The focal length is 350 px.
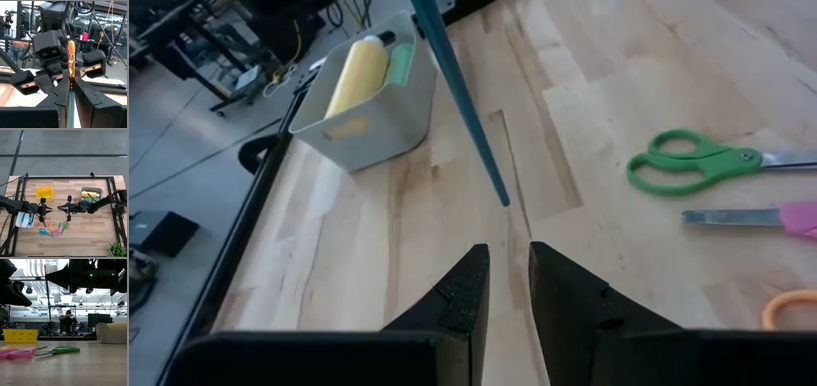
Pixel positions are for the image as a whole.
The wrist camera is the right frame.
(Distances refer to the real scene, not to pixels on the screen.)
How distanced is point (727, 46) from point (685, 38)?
0.039m

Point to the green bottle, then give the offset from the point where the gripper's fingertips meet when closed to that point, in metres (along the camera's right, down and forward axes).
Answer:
(401,62), offset (-0.104, -0.188, 0.327)

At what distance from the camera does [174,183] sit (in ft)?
11.639

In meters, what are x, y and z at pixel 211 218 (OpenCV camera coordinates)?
(-2.072, 0.178, 2.698)

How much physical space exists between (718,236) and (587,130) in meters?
0.135

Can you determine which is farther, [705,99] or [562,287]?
[705,99]

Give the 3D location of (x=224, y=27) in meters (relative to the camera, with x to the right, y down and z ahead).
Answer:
(-3.364, -2.266, 4.600)

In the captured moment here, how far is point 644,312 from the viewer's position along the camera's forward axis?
6.3 centimetres

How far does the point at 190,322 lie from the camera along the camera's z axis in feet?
1.196

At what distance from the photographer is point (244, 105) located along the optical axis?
4088mm

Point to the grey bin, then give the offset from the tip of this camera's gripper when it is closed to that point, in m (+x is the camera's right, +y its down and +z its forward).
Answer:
(371, 123), offset (-0.119, -0.096, 0.252)

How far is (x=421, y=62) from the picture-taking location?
44.3cm

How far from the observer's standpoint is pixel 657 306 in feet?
0.650

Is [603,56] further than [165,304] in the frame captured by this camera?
No

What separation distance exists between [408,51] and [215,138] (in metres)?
4.432

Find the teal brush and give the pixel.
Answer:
(464, 102)

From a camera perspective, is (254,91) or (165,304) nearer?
(165,304)

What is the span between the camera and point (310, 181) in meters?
0.467

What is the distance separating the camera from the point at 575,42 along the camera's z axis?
38.8cm

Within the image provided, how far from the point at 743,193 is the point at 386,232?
0.284 metres

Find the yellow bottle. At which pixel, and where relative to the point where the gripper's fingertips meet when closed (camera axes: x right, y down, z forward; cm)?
(358,74), offset (-14.7, -16.1, 29.4)
